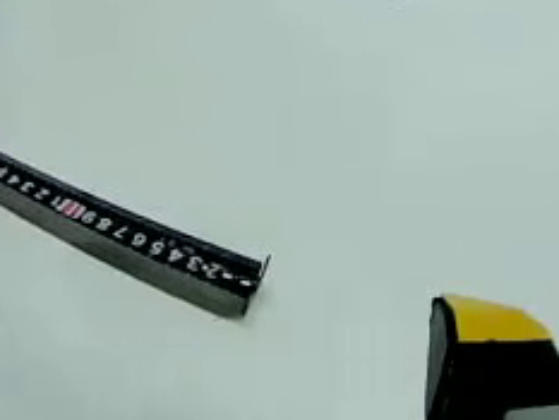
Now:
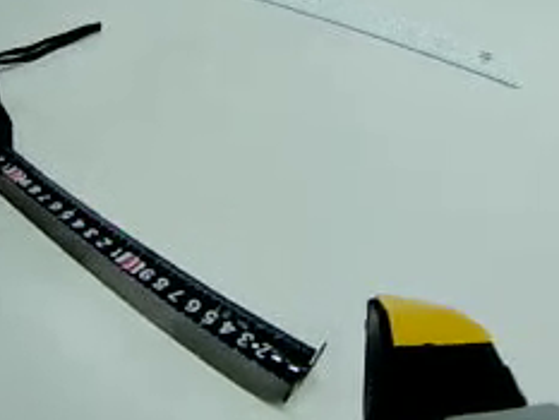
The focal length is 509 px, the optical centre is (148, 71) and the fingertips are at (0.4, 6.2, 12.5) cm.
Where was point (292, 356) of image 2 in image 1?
[241, 272]
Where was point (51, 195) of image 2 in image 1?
out of view
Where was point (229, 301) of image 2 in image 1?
[172, 230]
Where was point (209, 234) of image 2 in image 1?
[133, 169]
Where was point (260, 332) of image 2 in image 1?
[207, 254]
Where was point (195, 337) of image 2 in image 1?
[146, 268]
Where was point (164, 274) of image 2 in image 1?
[105, 215]
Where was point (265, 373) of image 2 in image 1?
[218, 291]
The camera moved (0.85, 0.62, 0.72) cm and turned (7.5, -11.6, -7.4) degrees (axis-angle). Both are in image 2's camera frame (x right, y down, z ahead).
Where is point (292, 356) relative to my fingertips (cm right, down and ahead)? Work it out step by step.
Match in image 1: (241, 272)
Lens distortion: too large to triangulate
Depth by eye: about 18.5 cm
Right of the camera: about 6.1 cm
Down from the camera: about 12.0 cm
From the fingertips = (right, down, depth) - fingertips = (6.1, 12.0, 18.5) - (0.4, 6.2, 12.5) = (5.7, 5.8, 6.0) cm
If I closed now, would that point be between the fingertips? no
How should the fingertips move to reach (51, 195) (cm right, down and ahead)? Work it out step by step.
Match in image 1: out of view, so can't triangulate
Depth by eye: about 28.0 cm
Right of the camera: about -5.5 cm
Down from the camera: about 7.1 cm
From the fingertips = (right, down, depth) - fingertips = (-5.5, 7.1, 28.0) - (0.4, 6.2, 12.5) = (-5.9, 0.9, 15.5) cm
If I closed now, would that point be between the fingertips? no
